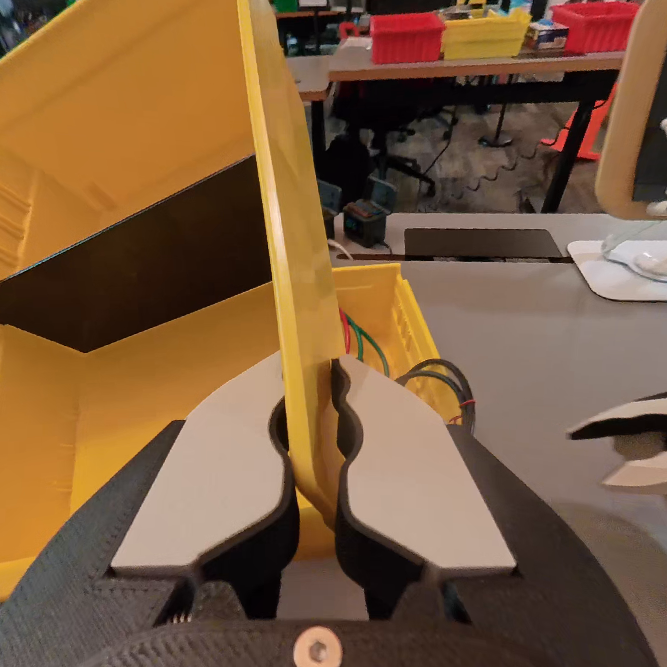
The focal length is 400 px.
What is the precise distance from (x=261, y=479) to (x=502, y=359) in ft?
1.614

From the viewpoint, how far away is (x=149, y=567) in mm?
59

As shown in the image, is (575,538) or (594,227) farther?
(594,227)

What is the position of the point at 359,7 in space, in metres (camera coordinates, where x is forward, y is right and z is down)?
(2.972, 0.169, -2.137)

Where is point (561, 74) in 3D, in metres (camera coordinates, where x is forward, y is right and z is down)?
(1.974, 1.017, -1.134)

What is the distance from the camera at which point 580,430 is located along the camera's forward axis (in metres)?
0.322

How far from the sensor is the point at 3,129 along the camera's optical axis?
0.277 meters

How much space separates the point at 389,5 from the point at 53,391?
9.604ft

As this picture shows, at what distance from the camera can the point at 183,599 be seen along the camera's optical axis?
0.056 m

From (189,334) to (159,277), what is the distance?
0.122 feet

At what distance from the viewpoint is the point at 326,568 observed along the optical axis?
0.323m

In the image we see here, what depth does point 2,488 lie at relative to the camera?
198mm

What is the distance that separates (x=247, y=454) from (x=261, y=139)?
0.329 feet

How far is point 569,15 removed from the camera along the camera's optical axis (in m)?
1.677

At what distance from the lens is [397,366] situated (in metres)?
0.481

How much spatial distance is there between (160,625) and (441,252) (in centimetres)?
71.8

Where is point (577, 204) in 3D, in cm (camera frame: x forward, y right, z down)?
(245.7, 140.5, -71.5)

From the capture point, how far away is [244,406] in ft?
0.317

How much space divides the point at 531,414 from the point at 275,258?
41.8 centimetres
